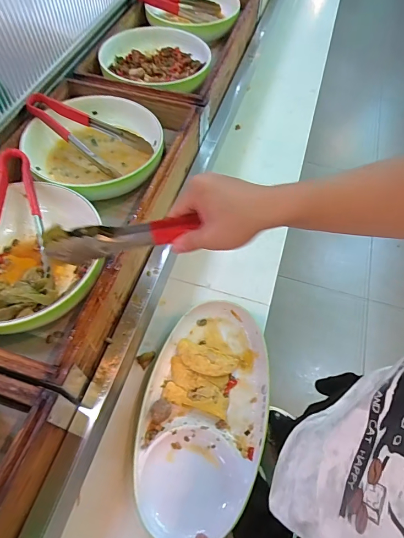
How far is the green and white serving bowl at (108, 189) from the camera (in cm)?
64.2
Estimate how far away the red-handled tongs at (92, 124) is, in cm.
64.2
